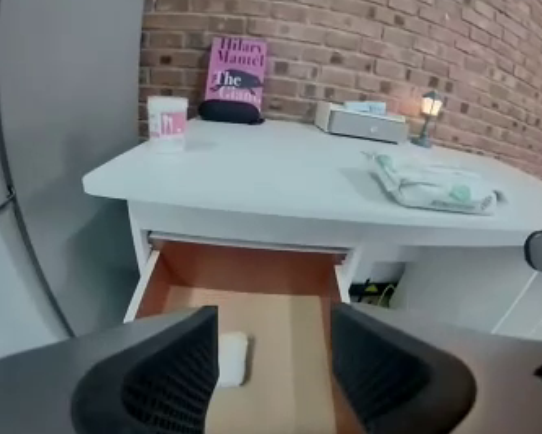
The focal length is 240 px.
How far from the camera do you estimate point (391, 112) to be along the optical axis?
2.489 ft

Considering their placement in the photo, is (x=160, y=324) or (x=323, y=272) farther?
(x=323, y=272)

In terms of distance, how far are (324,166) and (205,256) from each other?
0.736ft

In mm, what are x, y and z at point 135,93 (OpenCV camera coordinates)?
(-400, -353, 617)

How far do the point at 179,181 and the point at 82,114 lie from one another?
36.1 centimetres

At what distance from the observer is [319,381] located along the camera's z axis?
34.3 cm

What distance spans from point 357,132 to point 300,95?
23.7 cm

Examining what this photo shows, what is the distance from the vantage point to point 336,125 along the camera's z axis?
61.3 cm

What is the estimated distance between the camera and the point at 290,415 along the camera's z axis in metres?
0.30

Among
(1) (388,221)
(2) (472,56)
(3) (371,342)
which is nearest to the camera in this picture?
(3) (371,342)

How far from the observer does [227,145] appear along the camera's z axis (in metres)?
0.40

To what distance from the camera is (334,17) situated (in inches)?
23.62

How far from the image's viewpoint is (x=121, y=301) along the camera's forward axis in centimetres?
66.6

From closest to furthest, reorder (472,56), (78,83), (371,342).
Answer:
(371,342), (78,83), (472,56)

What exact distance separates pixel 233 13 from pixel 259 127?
389mm

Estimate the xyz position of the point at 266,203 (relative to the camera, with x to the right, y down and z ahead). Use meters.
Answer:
(-0.005, -0.012, 0.234)

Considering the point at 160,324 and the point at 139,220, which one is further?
the point at 139,220

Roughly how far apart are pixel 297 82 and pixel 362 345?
78.2 centimetres

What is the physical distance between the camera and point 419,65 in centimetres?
67.5

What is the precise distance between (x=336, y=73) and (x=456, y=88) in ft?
1.62

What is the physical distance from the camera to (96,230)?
20.55 inches

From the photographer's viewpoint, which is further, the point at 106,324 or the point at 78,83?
the point at 106,324

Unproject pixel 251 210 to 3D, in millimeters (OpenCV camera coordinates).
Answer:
(-19, -6, 235)
